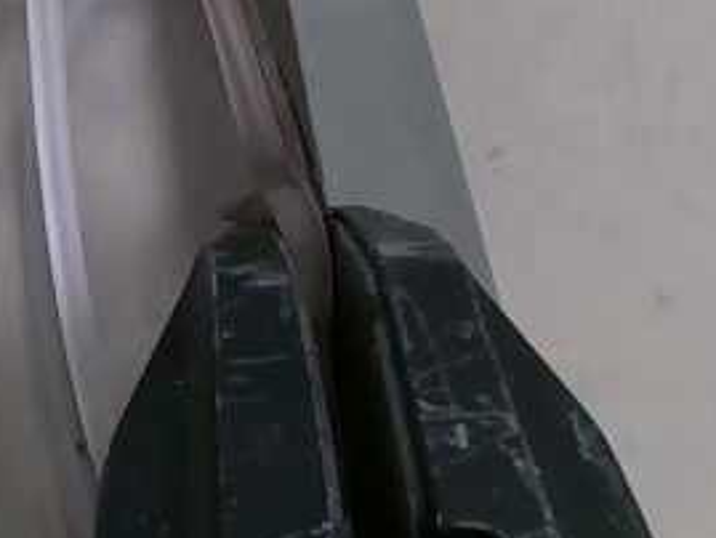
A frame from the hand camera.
Nearer to camera: the surface at x=421, y=528, or the surface at x=701, y=59?
Answer:
the surface at x=421, y=528
depth from camera for the surface at x=381, y=174
Answer:
11.2 cm
Length of the straight line joining the surface at x=381, y=174 and the surface at x=701, y=59?
Answer:
7.2 cm
Estimate how far from the lens the surface at x=248, y=19 is.
Answer:
11.2 cm
How far is the surface at x=171, y=150 to the surface at x=666, y=467?
Answer:
7.4 cm
